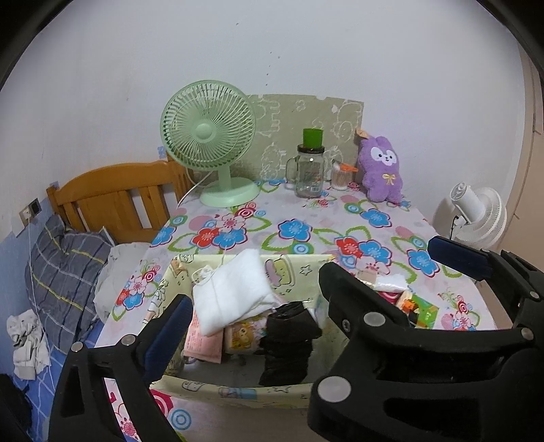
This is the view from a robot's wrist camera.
What's the depth to point x=152, y=147?
59.5 cm.
Any green desk fan in view?
Yes.
Camera distance of point x=383, y=287?
30.0 cm.
Is distance camera to the green lid smaller than 30 cm?
No.
